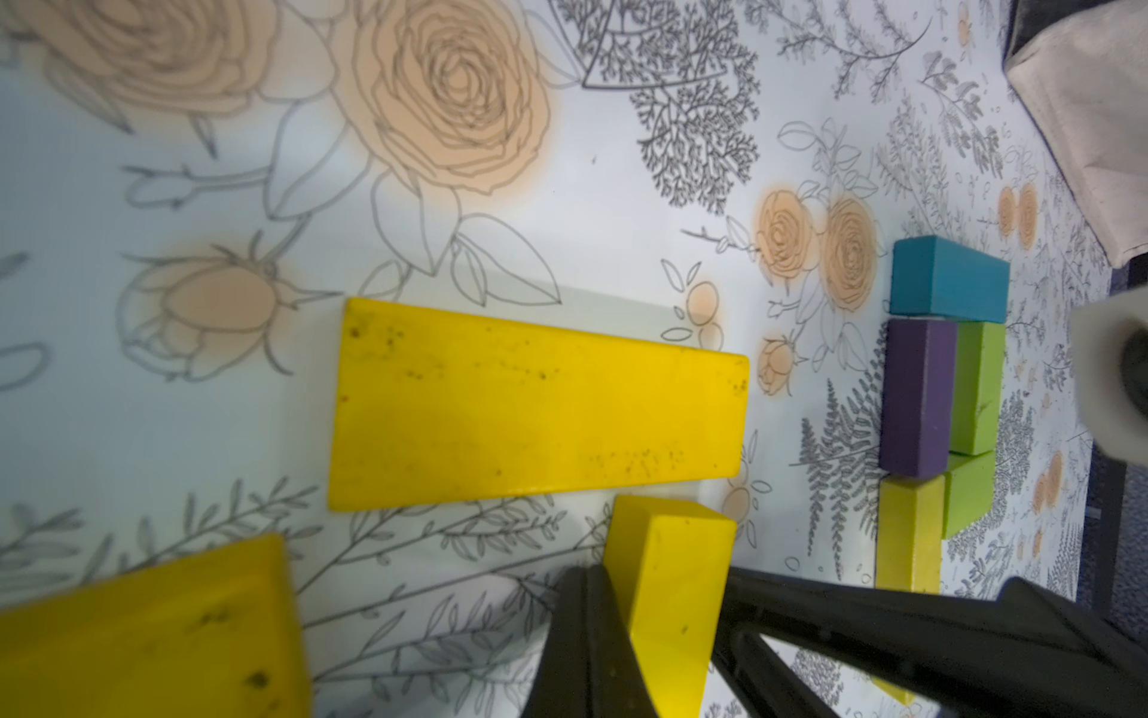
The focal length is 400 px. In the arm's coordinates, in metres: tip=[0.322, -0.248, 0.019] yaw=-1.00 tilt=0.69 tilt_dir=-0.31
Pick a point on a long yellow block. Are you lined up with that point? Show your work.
Long yellow block: at (533, 404)
Going straight down, the gripper lands at: (574, 580)
Error right in the image ~ -0.017 m
Error up in the image ~ 0.043 m
Image right, in the arm's axes = (cos(yaw), sin(yaw)) = (cos(-1.00), sin(-1.00)) = (0.540, -0.841)
Image up, in the arm's axes = (-sin(yaw), cos(yaw)) = (0.841, 0.540)
Move = error right * image right + error up * image up = -0.017 * (0.540, -0.841) + 0.043 * (0.841, 0.540) = (0.027, 0.038) m
Goal = tip + move = (0.322, -0.248) + (0.027, 0.038) = (0.349, -0.210) m
Distance to move = sqrt(0.027**2 + 0.038**2) = 0.047 m
Lined up (within 0.02 m)? 0.047 >= 0.02, so no
